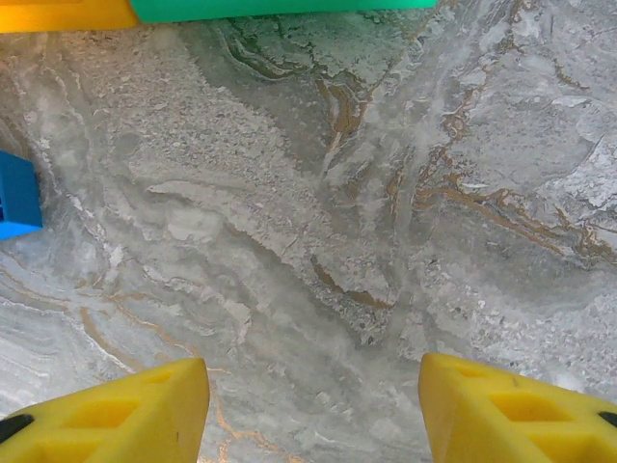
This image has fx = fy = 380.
To get the yellow bin near (35, 19) to the horizontal middle of the wrist-camera image, which way does it need to be moved sideways? -> right
With respect to the blue lego near (20, 209), does the yellow bin near (35, 19) appear down or up in the frame? -> up
Give the sideways direction in the photo in which the blue lego near (20, 209) must be moved to align with the gripper. -> right
